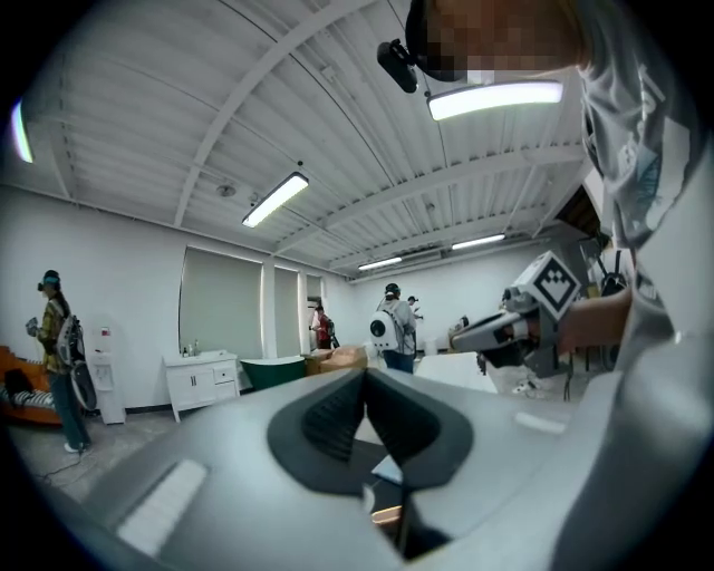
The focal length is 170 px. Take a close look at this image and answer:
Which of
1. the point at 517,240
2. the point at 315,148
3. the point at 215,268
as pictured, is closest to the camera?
the point at 315,148

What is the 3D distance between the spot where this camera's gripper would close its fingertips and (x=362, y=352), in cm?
343.9

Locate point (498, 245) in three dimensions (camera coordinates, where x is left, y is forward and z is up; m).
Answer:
(-3.668, 3.789, 1.096)

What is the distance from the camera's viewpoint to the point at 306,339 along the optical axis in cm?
401.8

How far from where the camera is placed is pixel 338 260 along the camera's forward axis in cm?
460.4

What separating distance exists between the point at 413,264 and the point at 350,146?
12.048 feet

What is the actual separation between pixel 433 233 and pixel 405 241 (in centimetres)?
65.2

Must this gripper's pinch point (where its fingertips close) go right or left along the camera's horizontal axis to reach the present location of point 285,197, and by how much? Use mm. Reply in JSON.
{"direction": "left", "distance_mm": 860}

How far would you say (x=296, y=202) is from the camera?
7.277 feet

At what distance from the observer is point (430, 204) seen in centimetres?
254.1

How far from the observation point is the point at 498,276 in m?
3.919

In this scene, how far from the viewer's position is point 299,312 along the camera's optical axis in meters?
4.082

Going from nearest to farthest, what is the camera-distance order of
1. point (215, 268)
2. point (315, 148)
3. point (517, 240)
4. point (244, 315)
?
1. point (315, 148)
2. point (215, 268)
3. point (244, 315)
4. point (517, 240)

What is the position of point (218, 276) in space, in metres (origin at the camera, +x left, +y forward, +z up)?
(2.630, 2.511, 0.185)

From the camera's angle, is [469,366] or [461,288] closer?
[469,366]

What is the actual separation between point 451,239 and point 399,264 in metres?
1.575

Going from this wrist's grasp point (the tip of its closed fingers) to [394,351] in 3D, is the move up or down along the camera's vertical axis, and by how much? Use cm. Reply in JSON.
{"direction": "down", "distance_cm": 70.7}

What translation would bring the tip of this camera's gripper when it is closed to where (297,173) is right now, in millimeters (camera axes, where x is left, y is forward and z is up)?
(638, 1275, 1142)

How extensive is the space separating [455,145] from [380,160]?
2.852ft

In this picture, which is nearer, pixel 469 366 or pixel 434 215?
pixel 469 366

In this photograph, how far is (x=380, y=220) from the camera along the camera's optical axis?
2951 mm

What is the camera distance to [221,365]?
6.049 ft

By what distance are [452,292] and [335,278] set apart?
3.508m

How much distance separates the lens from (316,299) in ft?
15.096

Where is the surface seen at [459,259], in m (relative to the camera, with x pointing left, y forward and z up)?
(-2.646, 4.240, 0.741)

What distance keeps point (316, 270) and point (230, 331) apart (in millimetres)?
2719
